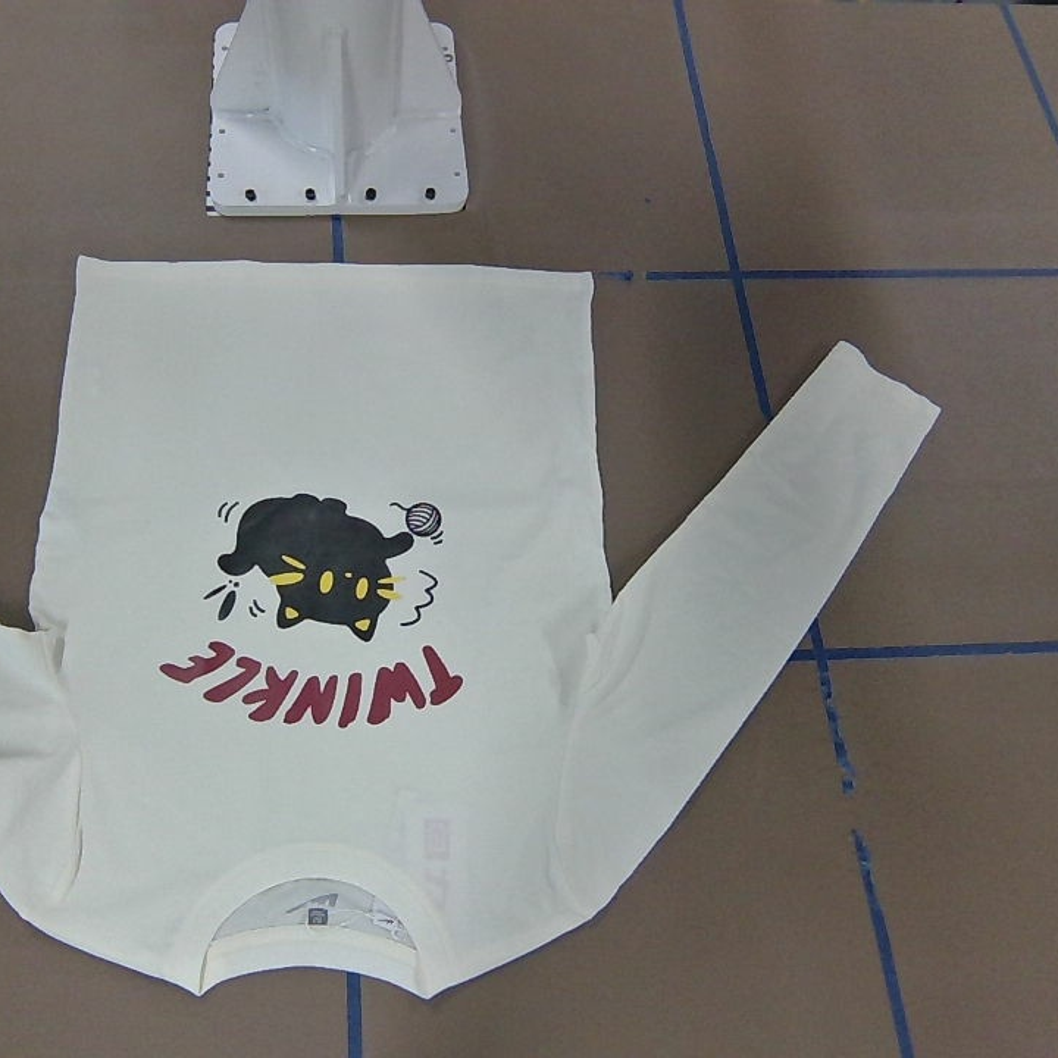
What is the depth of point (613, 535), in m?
0.889
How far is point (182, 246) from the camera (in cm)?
100.9
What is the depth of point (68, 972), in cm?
73.2
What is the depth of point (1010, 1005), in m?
0.751
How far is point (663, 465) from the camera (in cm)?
92.6
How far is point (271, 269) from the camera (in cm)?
98.8
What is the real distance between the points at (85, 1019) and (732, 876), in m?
0.488
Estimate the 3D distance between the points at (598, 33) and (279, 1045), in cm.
108.0
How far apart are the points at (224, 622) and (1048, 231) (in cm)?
94.1
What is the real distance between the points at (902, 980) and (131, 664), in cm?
63.7
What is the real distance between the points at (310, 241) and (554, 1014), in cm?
73.0
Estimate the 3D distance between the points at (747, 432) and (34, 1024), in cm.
76.6
